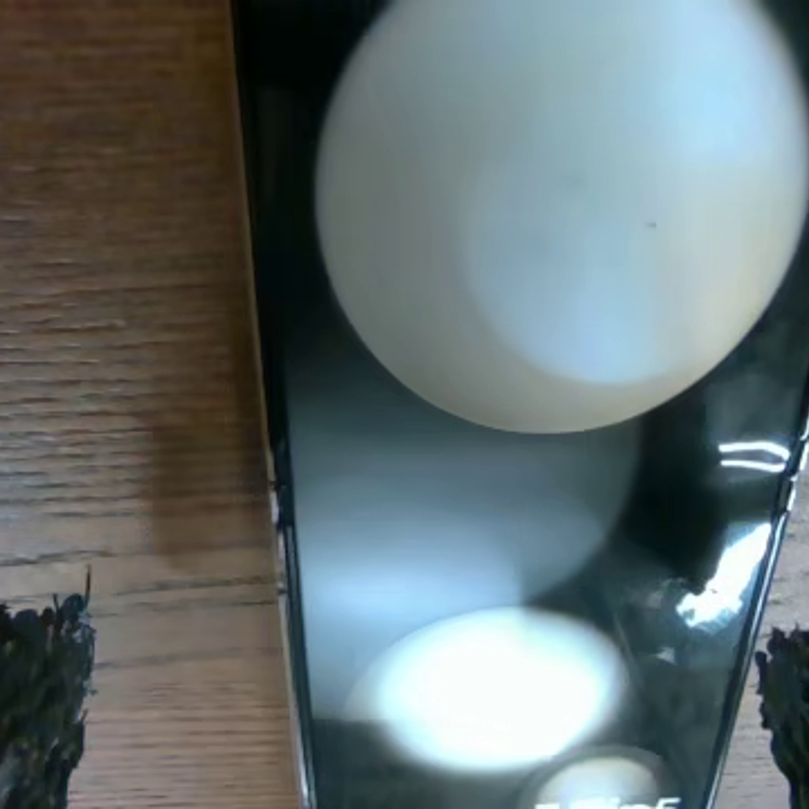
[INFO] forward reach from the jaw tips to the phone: 14 mm.
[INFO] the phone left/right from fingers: Right 17 mm.
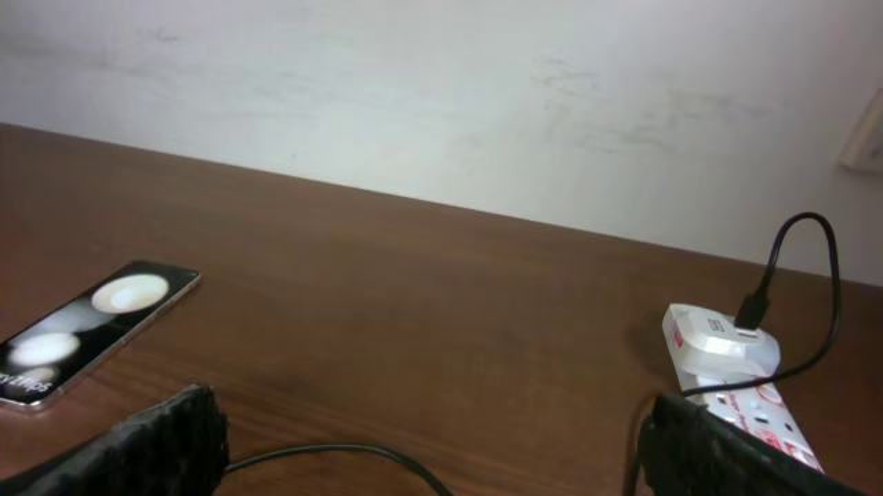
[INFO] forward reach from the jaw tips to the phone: 181 mm.
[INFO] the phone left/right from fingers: Left 276 mm.
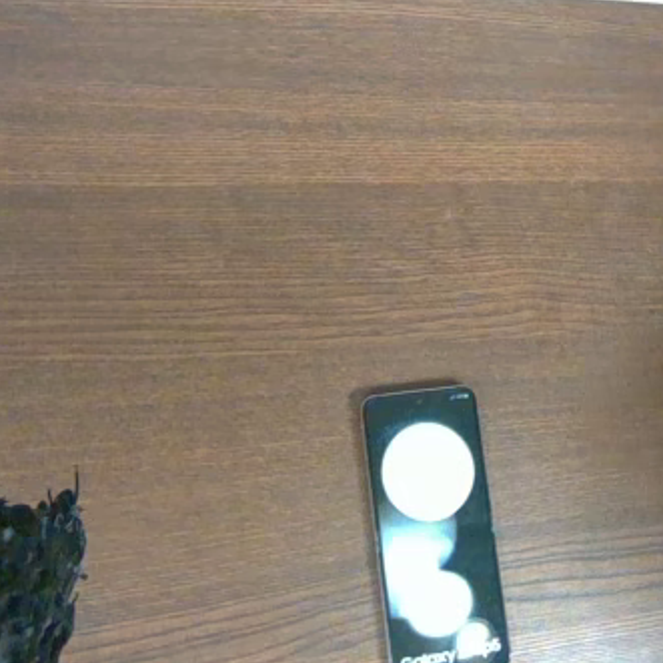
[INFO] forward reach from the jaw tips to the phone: 229 mm.
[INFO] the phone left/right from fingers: Right 21 mm.
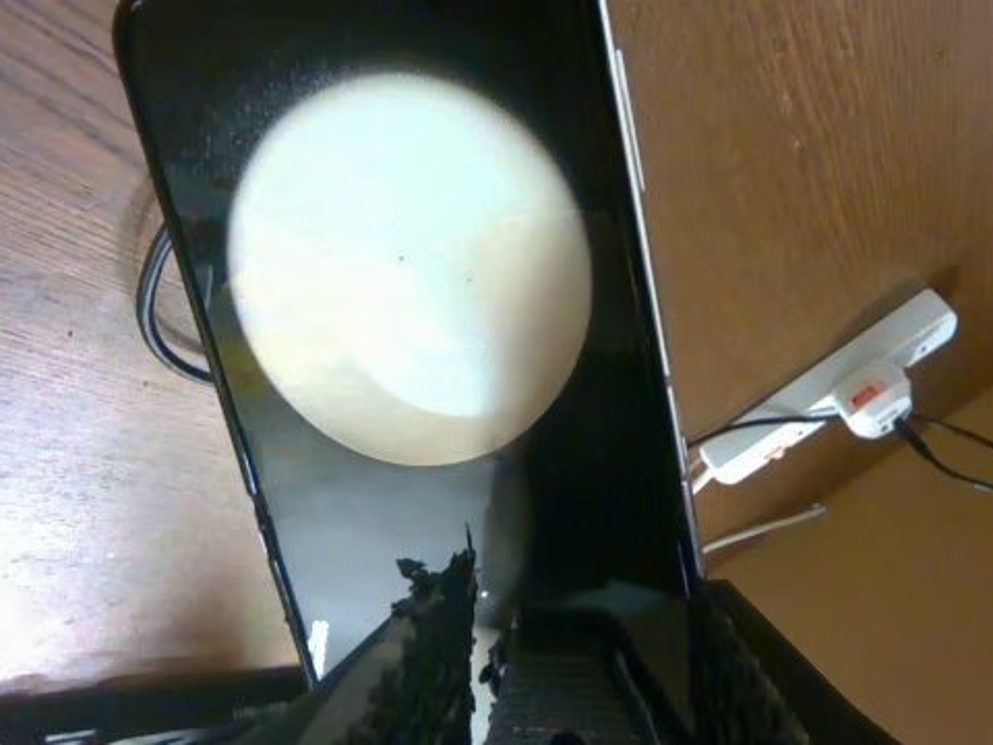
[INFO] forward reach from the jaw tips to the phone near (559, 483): 15 mm.
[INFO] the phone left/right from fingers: Left 4 mm.
